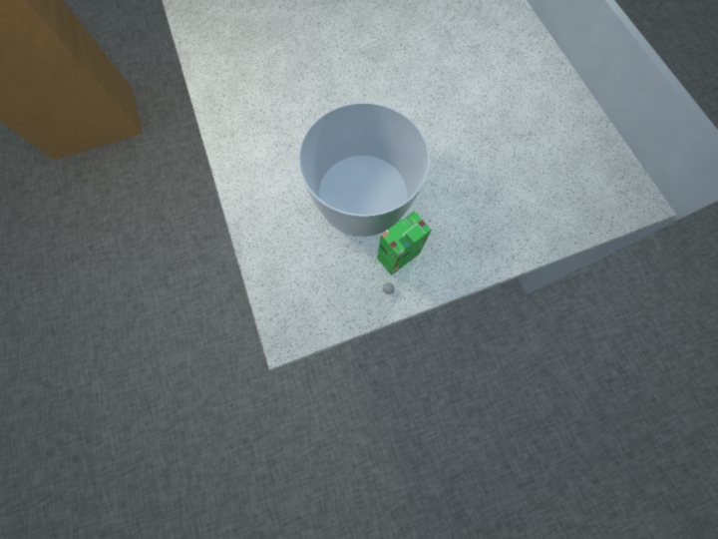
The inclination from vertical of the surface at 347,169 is 90°.
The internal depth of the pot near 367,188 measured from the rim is 0.149 m.
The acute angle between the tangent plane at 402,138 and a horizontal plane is 83°.
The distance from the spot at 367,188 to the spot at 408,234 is 0.230 m.
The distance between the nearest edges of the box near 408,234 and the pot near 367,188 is 0.017 m.
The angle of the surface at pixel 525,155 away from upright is 90°.
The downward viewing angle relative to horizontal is 73°.
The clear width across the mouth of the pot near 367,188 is 0.250 m.
